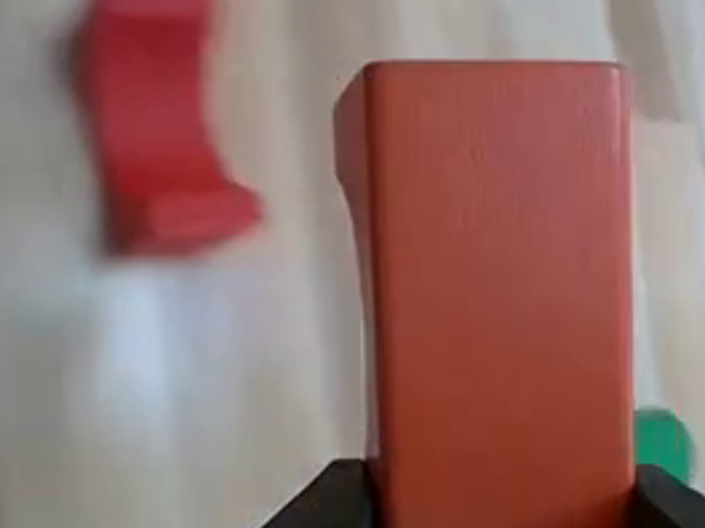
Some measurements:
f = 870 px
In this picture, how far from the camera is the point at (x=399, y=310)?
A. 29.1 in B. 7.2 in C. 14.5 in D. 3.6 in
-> D. 3.6 in
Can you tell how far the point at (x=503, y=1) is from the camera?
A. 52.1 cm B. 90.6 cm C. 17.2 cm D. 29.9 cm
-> D. 29.9 cm
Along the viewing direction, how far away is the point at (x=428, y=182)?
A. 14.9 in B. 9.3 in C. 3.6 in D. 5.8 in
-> C. 3.6 in
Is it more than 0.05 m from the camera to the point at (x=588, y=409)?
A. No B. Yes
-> B. Yes
